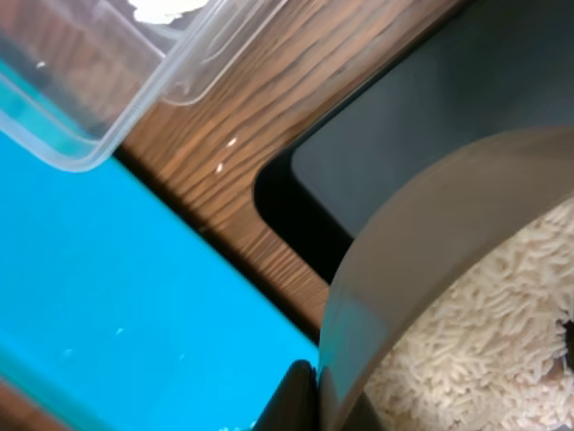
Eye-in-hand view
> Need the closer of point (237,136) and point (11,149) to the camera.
point (237,136)
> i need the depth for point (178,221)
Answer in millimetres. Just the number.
306
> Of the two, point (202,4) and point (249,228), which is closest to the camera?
point (202,4)
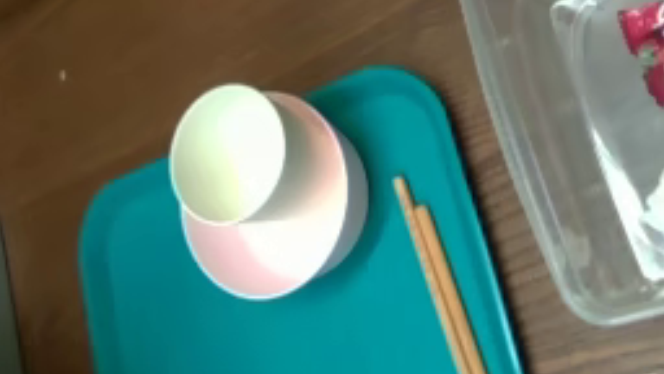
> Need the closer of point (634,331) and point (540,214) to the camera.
point (540,214)
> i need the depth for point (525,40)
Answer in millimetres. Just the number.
456
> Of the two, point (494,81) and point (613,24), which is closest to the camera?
point (494,81)
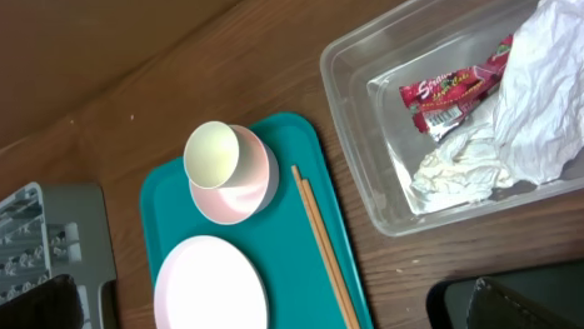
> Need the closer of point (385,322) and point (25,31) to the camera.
point (385,322)
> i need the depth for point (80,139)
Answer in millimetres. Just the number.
717
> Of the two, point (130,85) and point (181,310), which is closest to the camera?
point (181,310)
